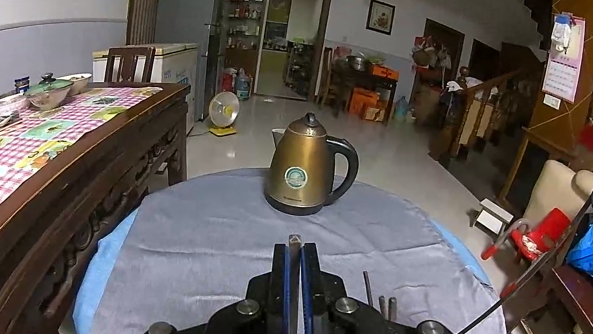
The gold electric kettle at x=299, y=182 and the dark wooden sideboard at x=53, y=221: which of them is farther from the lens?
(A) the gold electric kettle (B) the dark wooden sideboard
A
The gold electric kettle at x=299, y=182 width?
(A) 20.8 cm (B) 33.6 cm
A
